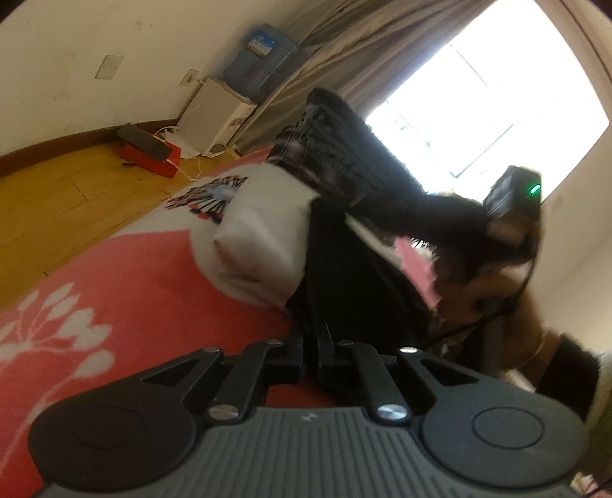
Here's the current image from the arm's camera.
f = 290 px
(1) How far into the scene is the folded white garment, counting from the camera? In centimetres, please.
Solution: approx. 18.2 cm
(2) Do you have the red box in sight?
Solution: yes
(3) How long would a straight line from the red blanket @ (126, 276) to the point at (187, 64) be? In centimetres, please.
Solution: approx. 120.4 cm
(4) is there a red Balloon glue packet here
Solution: no
